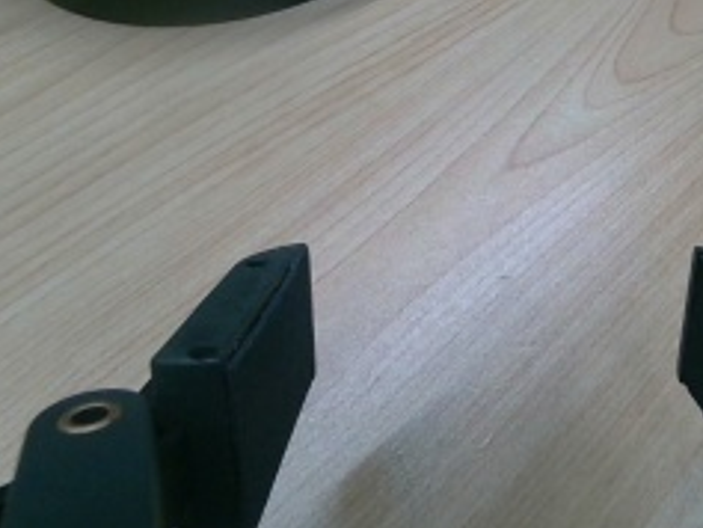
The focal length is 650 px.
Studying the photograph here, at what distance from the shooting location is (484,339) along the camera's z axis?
0.13 metres

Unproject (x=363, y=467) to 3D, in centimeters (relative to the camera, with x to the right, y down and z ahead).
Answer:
(0.2, 3.7, 11.9)

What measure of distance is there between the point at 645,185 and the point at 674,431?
0.205 feet

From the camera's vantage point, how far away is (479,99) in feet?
0.57

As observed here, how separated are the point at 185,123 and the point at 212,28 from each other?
0.143 ft

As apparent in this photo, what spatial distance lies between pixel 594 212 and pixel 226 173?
0.09m

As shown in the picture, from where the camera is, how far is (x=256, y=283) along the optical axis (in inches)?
3.45

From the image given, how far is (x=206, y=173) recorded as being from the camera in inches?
6.66

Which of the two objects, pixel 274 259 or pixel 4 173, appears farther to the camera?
pixel 4 173

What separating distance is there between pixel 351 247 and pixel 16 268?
0.08 metres

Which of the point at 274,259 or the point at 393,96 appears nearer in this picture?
the point at 274,259

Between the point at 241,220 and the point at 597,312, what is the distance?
0.279 ft

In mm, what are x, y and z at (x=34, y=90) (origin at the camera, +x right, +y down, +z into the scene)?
(-90, -50, 197)

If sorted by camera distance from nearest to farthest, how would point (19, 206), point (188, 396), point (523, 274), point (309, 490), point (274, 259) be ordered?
point (188, 396)
point (274, 259)
point (309, 490)
point (523, 274)
point (19, 206)

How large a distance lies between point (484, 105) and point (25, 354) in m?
0.12

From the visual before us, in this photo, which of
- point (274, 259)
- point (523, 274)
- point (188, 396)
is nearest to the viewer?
point (188, 396)

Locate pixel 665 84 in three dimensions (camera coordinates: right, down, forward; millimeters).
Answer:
(87, -50, 168)

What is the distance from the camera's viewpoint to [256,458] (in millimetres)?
77

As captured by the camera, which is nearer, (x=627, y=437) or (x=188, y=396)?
(x=188, y=396)

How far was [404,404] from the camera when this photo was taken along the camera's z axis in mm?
125

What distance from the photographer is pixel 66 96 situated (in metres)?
0.19

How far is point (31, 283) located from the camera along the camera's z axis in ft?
0.51

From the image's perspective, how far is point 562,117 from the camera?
0.17 m
